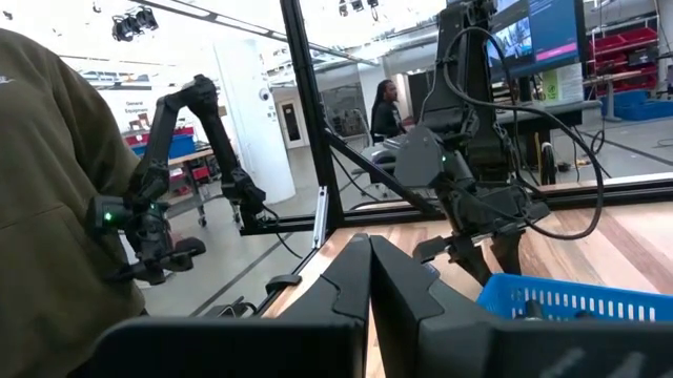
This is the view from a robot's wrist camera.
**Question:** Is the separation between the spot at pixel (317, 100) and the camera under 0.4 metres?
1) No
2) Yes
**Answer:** 1) No

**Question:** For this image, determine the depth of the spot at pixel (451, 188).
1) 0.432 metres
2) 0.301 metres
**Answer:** 1) 0.432 metres

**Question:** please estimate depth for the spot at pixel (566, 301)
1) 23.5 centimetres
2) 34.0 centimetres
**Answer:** 2) 34.0 centimetres

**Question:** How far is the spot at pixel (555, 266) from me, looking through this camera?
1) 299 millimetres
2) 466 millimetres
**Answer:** 2) 466 millimetres

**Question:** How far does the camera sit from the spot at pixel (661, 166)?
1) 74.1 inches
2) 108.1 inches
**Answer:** 2) 108.1 inches

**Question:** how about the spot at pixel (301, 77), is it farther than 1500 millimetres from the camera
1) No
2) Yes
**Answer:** 1) No

